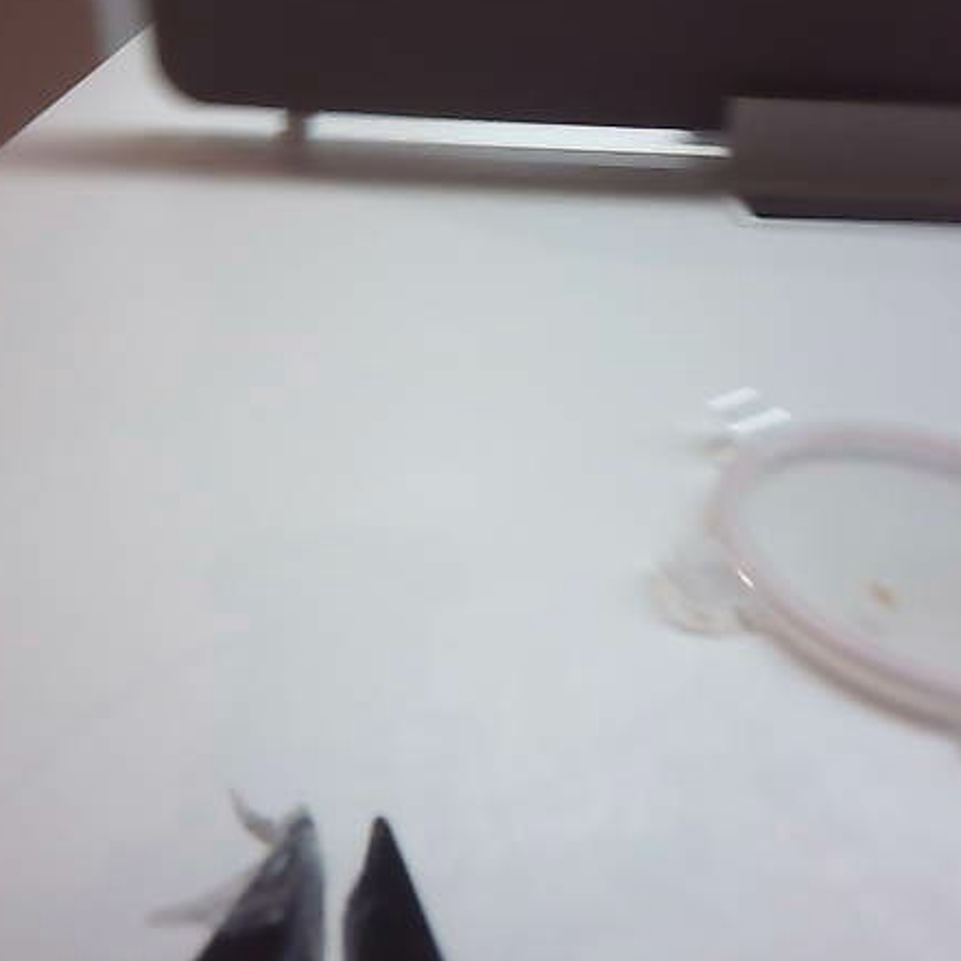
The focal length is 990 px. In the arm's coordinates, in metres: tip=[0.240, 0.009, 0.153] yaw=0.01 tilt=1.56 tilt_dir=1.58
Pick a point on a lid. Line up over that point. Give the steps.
Lid: pixel (916, 564)
Going straight down, the gripper lands: below the image
Offset right in the image ~ 0.180 m
Offset up in the image ~ 0.223 m
Image right, in the arm's axes = (cos(yaw), sin(yaw)) = (cos(0.01), sin(0.01)) = (1.000, 0.010)
Image up, in the arm's axes = (-sin(yaw), cos(yaw)) = (-0.010, 1.000)
Move = offset right * image right + offset up * image up = 0.180 * (1.000, 0.010) + 0.223 * (-0.010, 1.000) = (0.178, 0.225) m
Goal = tip + move = (0.240, 0.009) + (0.178, 0.225) = (0.418, 0.234) m
Length of the move = sqrt(0.178**2 + 0.225**2) = 0.287 m
Lined up before moving (within 0.02 m)? 0.287 >= 0.02, so no
